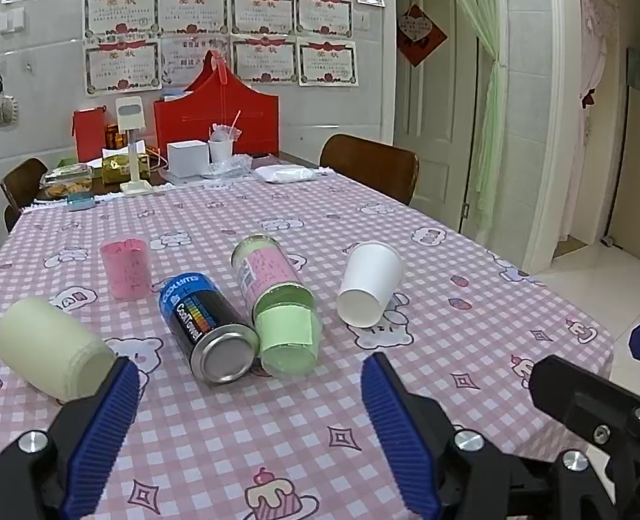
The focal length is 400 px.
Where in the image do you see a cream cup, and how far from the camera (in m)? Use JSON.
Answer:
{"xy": [51, 347], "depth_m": 0.265}

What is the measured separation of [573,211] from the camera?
246.4 cm

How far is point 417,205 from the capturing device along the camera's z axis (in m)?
2.737

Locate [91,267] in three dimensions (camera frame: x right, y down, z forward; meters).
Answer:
(-0.338, 0.011, 0.523)

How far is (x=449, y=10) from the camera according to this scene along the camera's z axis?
2089 mm

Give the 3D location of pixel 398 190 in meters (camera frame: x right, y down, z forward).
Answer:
(0.218, -0.187, 1.062)

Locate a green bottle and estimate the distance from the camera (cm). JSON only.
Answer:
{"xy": [278, 305], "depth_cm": 36.7}

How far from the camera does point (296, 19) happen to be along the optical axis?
140.4 centimetres

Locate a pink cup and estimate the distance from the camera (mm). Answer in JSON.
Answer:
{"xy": [126, 270], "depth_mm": 434}

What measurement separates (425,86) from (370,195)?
1865 millimetres

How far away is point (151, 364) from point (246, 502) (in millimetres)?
182

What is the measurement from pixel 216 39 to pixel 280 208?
0.916 metres

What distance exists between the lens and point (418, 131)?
2.553 meters

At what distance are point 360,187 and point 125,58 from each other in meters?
0.948

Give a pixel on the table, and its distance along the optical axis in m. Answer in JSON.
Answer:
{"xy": [491, 344], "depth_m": 0.426}

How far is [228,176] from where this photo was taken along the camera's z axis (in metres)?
0.999

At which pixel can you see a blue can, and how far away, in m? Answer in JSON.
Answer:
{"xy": [206, 325], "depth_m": 0.323}

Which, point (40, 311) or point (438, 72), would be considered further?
point (438, 72)

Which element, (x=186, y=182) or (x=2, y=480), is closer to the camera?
(x=2, y=480)

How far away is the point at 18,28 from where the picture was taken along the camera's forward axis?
89.9 centimetres

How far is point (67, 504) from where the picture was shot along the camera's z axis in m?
0.056

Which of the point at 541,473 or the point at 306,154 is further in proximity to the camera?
the point at 306,154
